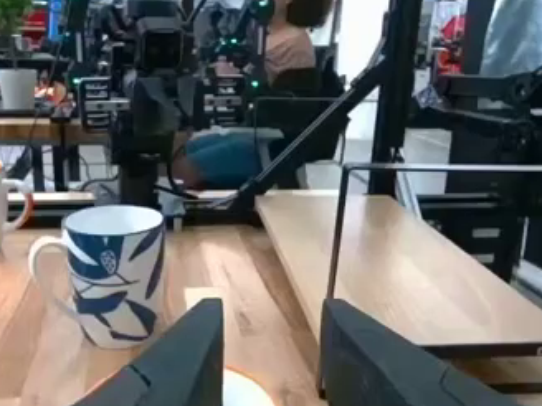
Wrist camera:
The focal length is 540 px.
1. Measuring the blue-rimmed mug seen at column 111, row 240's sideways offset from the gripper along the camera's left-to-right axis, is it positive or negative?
negative
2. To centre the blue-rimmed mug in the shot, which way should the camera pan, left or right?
left
